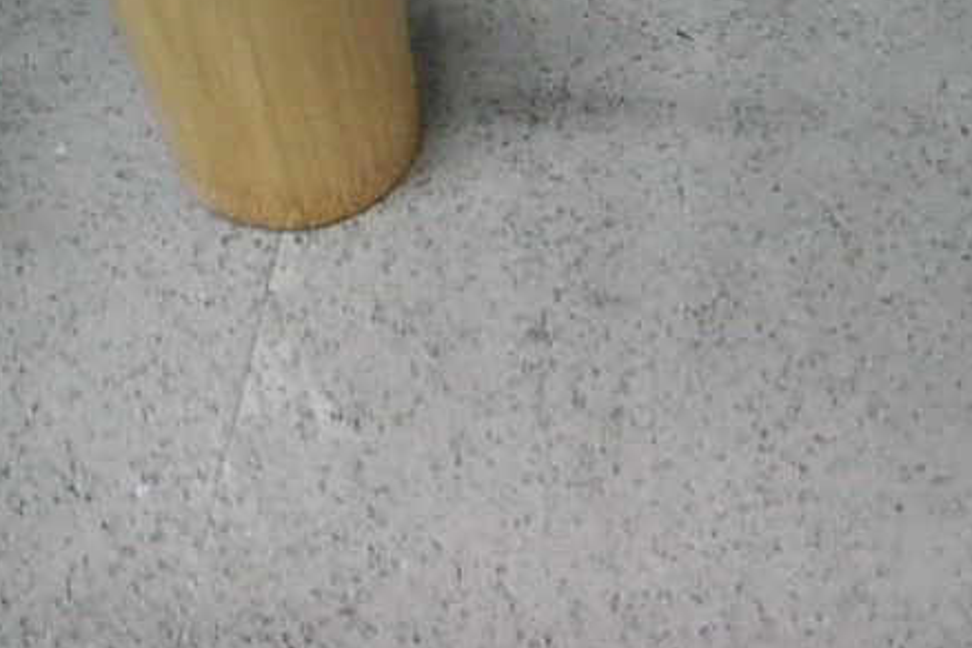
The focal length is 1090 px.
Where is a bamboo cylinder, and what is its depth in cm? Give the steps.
Pixel: (278, 83)
Edges: (154, 105), (416, 105)
Apparent size = 416 − 154 = 262 px
Real size ≈ 7.5 cm
Distance from the camera = focal length × real size / apparent size = 1090 × 7.5 / 262 = 31.2 cm
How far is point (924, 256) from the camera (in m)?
0.34
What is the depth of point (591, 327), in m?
0.33
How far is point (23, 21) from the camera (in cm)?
39.2
